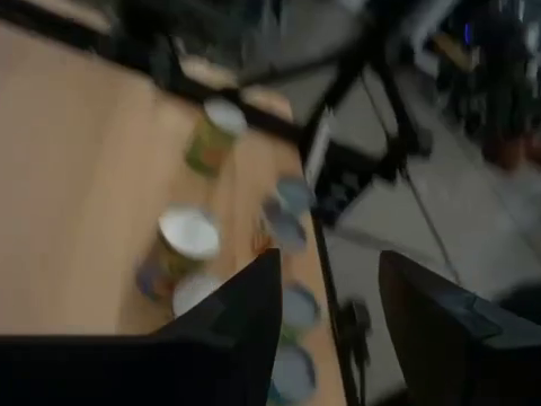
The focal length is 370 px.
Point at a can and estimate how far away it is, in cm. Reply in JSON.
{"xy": [222, 125], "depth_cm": 53.0}
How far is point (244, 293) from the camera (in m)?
0.075
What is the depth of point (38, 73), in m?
0.517
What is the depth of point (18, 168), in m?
0.409
